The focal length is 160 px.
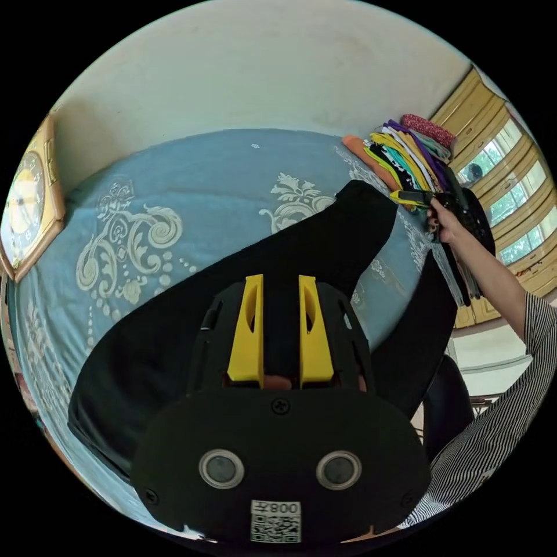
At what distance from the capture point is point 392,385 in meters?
0.216

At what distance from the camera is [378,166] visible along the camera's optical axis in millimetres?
435

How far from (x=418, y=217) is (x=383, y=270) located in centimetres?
41.9

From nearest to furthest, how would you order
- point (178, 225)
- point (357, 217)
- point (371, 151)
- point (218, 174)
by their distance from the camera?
point (178, 225) < point (218, 174) < point (357, 217) < point (371, 151)

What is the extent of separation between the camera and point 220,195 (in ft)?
0.804

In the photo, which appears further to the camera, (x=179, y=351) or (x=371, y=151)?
(x=371, y=151)

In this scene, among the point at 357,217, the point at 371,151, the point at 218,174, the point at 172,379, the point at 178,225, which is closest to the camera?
the point at 172,379

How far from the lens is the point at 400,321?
26.7 cm

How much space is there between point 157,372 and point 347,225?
1.257 ft

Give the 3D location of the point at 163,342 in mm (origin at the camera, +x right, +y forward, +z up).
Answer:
(-133, 150, -67)

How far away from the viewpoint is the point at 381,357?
228mm

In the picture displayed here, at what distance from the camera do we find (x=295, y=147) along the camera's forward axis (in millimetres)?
361

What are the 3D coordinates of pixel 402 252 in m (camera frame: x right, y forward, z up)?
(0.312, 0.347, 0.079)

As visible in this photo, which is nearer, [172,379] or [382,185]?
[172,379]

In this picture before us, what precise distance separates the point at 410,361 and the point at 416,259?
28.4cm

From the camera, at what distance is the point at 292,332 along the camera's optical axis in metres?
0.200

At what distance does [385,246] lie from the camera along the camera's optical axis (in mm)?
327

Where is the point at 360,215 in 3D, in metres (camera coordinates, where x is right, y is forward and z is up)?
(0.171, 0.314, 0.148)

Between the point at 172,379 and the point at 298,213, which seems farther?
the point at 298,213

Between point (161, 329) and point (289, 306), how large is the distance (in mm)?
162

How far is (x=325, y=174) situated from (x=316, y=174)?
32 mm

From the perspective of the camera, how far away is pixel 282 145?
1.140 ft

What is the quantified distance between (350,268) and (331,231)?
76mm
